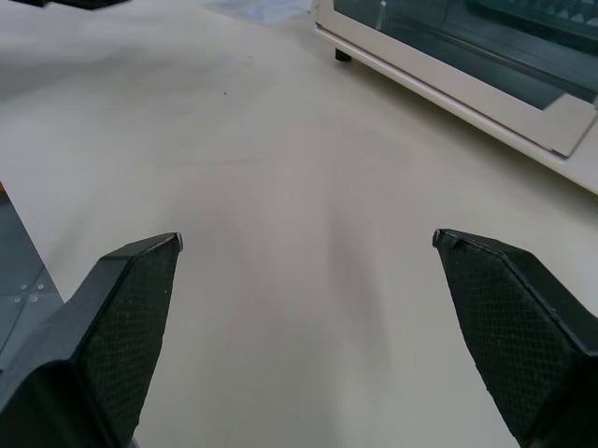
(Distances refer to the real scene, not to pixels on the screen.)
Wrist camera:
Between the point at <165, 314> and the point at <518, 398>, the distance is 75 millimetres.
The point at <165, 314> sits 87 millimetres from the camera.
Of the point at <501, 301> and the point at <571, 215>, the one farther from the camera is the point at <571, 215>.
